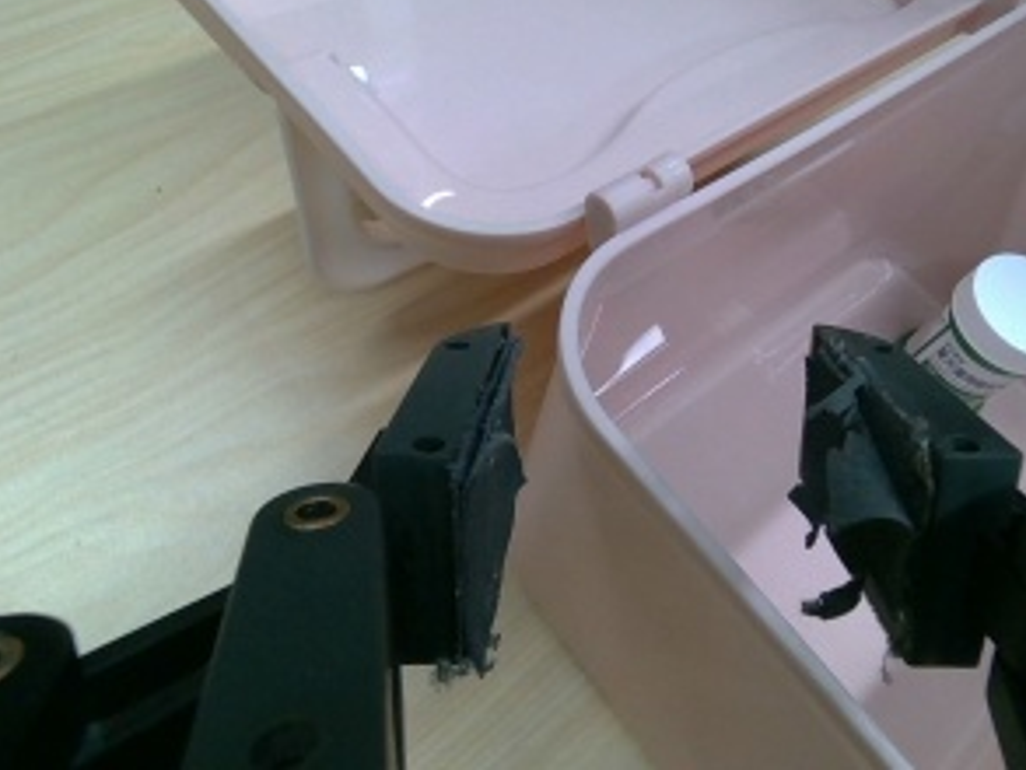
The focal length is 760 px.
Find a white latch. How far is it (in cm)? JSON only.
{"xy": [653, 187], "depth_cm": 13.3}
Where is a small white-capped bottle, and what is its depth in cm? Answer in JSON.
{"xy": [1010, 327], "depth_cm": 24.0}
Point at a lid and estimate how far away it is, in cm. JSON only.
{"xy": [491, 61], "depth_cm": 19.6}
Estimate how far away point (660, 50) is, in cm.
21.0
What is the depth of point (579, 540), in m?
0.155
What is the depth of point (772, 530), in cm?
24.9
